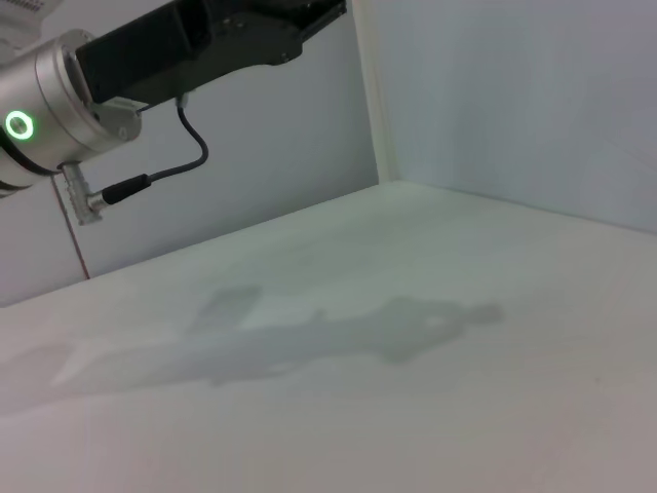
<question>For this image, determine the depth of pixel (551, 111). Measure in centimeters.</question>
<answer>About 53.3cm.</answer>
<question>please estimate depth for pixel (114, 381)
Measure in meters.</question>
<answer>That's 0.434m.</answer>
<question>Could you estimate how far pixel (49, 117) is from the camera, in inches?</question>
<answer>The depth is 9.6in.</answer>
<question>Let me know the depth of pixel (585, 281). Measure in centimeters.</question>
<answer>That's 43.7cm.</answer>
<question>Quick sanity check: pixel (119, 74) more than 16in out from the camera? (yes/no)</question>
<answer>No</answer>
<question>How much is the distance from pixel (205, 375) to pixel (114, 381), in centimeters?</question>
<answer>That's roughly 6.8cm.</answer>
